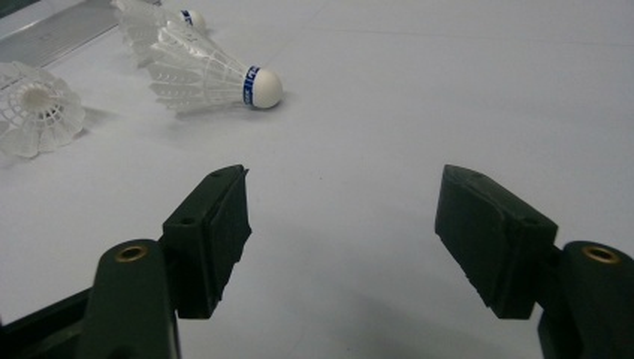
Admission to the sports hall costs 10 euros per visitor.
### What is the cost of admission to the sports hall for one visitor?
10 euros

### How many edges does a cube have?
Twelve edges

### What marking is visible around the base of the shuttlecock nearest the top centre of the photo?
There is a blue band with white markings around its base.

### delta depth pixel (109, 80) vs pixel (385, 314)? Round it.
0.17 m

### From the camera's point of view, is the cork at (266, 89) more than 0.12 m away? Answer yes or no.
Yes

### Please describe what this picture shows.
The picture shows two dark gripper fingers above a white surface, with several white shuttlecocks lying towards the upper left.

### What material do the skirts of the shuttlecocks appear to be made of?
White, translucent plastic

